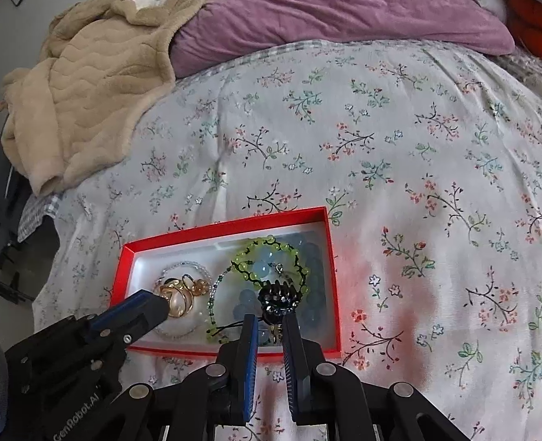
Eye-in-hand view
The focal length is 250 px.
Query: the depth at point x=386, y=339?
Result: About 6.0 inches
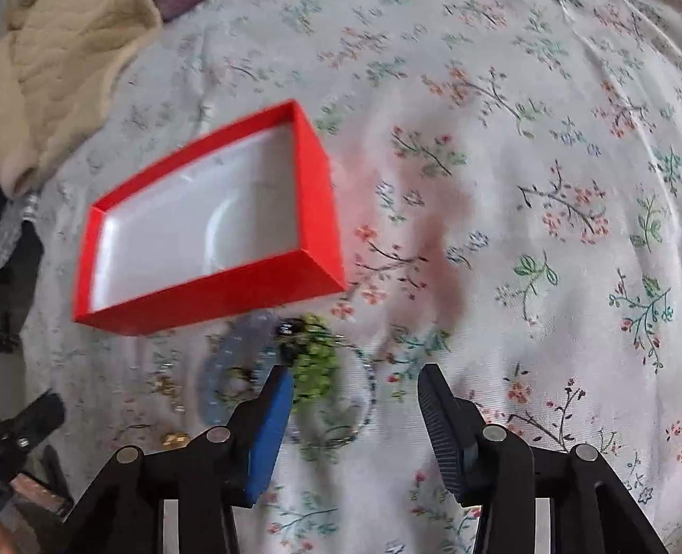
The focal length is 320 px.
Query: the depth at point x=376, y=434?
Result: About 5.6 inches
